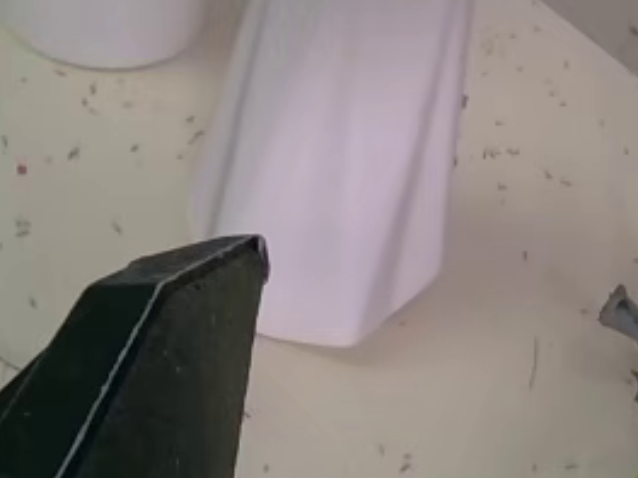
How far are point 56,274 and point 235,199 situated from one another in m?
0.072

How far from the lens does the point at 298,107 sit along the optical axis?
23.7cm

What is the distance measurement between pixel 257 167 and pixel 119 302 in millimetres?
177

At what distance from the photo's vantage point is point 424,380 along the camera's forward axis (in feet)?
0.989

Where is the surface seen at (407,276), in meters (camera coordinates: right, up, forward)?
(0.027, -0.011, 0.289)

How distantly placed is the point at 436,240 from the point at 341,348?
0.046m

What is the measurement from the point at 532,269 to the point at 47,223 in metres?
0.161

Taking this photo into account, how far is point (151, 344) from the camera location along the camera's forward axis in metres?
0.076

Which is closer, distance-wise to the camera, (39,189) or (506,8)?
(39,189)

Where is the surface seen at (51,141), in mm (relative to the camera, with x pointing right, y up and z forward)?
(-88, 33, 339)

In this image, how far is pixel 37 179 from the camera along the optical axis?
1.074 ft

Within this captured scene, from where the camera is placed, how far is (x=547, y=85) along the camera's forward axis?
15.91 inches

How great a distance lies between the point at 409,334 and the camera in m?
0.310

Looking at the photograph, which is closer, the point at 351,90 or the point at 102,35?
the point at 351,90

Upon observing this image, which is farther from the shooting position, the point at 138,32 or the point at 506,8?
the point at 506,8

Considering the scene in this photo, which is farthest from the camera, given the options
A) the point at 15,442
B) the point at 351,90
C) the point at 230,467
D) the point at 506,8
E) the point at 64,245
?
the point at 506,8

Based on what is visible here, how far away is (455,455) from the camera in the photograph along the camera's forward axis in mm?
288

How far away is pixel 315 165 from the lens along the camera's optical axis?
0.246 meters

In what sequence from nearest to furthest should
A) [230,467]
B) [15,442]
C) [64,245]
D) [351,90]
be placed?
[15,442] → [230,467] → [351,90] → [64,245]

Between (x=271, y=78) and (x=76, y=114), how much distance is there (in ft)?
0.435

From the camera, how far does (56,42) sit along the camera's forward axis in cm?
35.1

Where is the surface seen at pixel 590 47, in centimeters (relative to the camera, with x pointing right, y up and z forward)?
(12.5, 8.9, 42.6)

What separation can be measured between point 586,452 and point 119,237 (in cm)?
16.2
